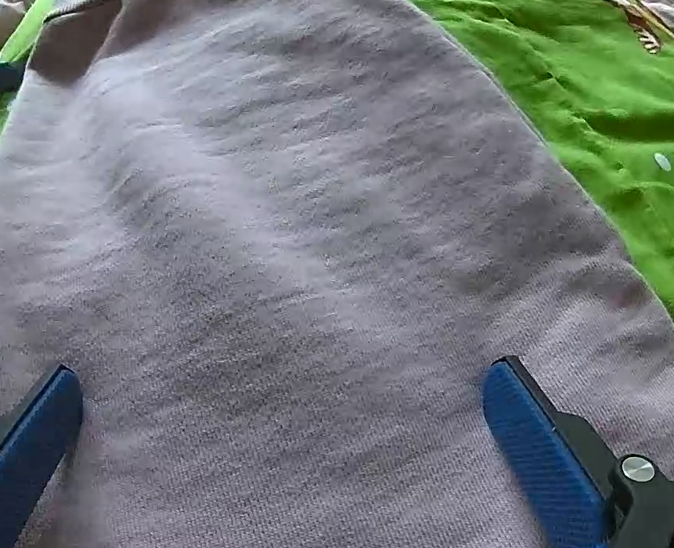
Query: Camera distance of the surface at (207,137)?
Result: 14.9 cm
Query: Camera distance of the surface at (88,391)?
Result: 10.7 cm
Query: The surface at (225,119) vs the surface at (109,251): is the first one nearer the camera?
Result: No
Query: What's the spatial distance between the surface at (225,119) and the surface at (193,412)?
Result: 9.6 cm
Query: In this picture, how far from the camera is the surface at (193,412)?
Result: 10.4 cm
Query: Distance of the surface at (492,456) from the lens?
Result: 10.2 cm
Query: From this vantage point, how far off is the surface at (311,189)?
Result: 13.7 cm
